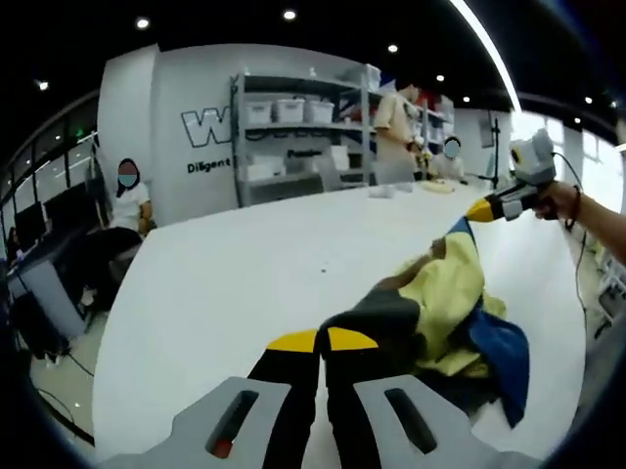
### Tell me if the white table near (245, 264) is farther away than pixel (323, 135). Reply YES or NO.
NO

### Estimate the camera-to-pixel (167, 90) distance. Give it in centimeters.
146 cm

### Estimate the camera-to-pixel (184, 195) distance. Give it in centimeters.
202 cm

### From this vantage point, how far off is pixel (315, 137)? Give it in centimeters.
269 cm

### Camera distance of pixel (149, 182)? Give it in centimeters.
147 cm

